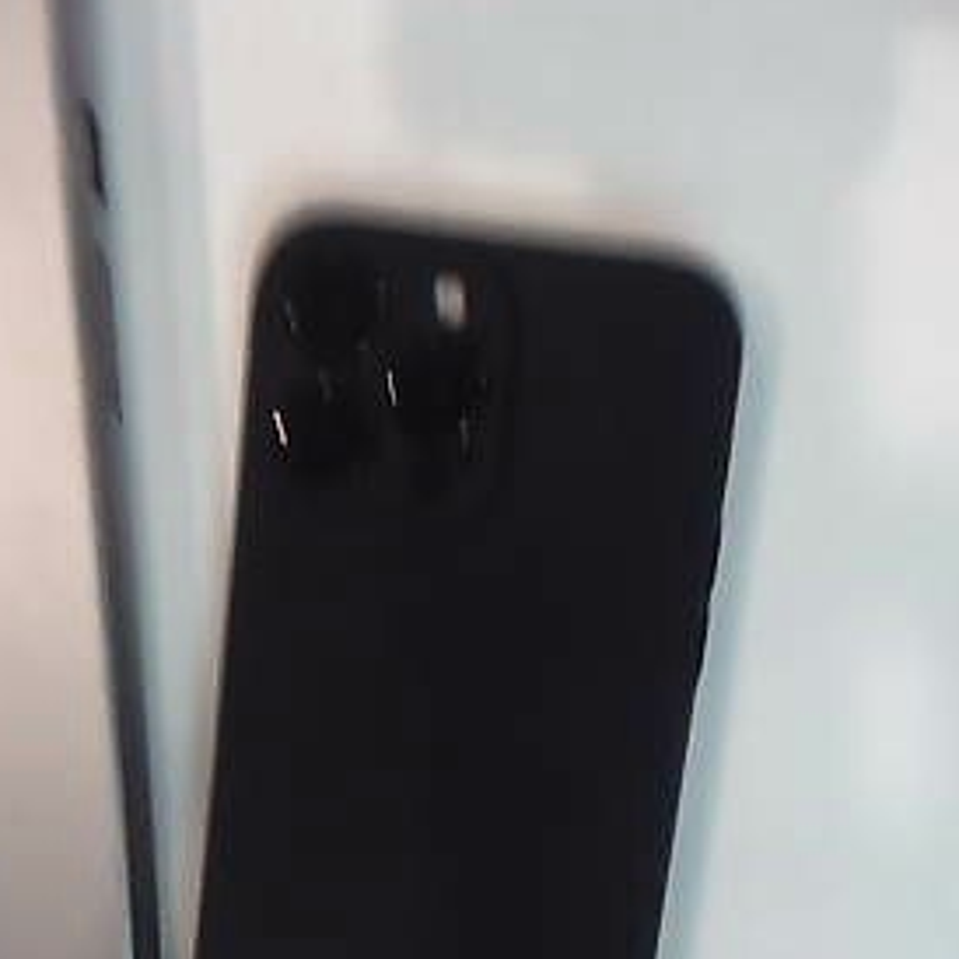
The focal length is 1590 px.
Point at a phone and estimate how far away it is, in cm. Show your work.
Location: (488, 425)
Edges: (221, 689), (684, 744)
Span in pixels = sqrt((684 - 221)**2 + (744 - 689)**2) = 466 px
True span ~ 7.4 cm
Distance from the camera = focal length * true span / span in pixels = 1590 * 7.4 / 466 = 25.2 cm
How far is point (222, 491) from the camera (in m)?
0.270
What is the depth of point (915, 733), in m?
0.259
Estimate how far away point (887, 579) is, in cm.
25.5
